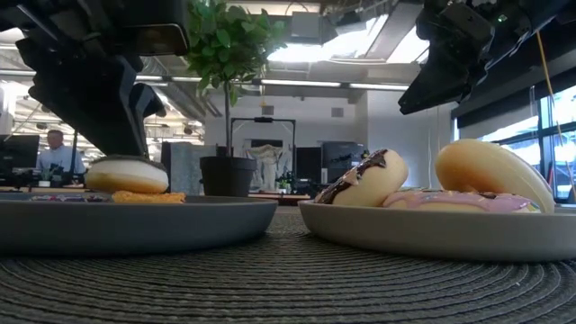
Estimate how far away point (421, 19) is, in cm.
36.8
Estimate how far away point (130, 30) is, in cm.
21.7
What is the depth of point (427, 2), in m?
0.358
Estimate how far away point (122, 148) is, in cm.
20.4
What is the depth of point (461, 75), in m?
0.325
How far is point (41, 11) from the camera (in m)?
0.160
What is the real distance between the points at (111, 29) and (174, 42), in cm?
4.9
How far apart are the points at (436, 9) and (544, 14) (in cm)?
10.9
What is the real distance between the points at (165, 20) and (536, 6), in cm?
37.8
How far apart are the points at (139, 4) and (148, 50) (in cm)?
4.4
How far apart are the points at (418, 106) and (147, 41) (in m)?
0.327
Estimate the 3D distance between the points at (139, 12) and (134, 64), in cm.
5.5
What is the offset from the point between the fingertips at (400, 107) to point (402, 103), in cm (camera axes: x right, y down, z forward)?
-0.5, -0.1, -1.8
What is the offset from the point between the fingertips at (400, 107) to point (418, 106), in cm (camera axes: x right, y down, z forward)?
2.6, -0.2, 0.5
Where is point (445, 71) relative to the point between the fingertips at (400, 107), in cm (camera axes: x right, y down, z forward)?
3.6, -3.4, -4.2
